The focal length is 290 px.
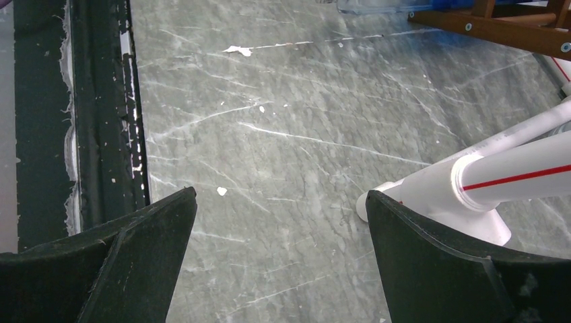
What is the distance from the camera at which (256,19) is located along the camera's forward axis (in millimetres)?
379

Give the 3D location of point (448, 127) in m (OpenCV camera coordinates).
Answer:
(0.205, -0.042, 0.379)

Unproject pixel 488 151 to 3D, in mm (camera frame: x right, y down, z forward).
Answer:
(235, -11, 344)

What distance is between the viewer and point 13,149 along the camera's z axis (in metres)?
0.291

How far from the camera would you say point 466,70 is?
0.408 meters

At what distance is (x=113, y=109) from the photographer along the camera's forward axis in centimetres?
32.0

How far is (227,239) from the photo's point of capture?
11.95 inches

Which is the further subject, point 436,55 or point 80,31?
point 436,55

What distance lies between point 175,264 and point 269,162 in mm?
212

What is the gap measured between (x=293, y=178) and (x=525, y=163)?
0.228 meters

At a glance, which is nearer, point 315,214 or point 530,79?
point 315,214

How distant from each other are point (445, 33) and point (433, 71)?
0.070 m

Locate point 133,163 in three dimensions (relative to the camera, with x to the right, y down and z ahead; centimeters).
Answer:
(-16.7, 0.4, 30.9)

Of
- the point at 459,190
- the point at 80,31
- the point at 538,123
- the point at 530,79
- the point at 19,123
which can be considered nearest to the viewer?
the point at 459,190

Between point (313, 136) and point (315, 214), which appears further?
point (313, 136)

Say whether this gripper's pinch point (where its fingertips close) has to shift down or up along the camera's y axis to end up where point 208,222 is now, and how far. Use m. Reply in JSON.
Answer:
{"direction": "down", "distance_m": 0.046}

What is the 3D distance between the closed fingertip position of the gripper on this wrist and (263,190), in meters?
0.175

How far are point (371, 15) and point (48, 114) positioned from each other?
414mm

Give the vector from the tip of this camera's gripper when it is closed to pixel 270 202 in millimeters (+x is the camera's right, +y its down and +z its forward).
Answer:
(-17, 28, 171)

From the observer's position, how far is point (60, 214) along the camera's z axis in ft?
0.926

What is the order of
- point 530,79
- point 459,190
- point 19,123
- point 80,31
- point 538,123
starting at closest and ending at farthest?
point 459,190 < point 19,123 < point 80,31 < point 538,123 < point 530,79

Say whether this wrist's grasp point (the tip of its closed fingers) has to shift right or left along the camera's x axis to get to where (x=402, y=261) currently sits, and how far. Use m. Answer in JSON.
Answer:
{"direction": "right", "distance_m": 0.044}

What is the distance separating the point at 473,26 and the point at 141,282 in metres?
0.375

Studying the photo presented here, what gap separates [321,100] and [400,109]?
0.105 m

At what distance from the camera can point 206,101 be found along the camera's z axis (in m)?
0.339

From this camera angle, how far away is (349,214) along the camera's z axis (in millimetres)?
329

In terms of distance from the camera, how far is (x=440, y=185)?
0.174m
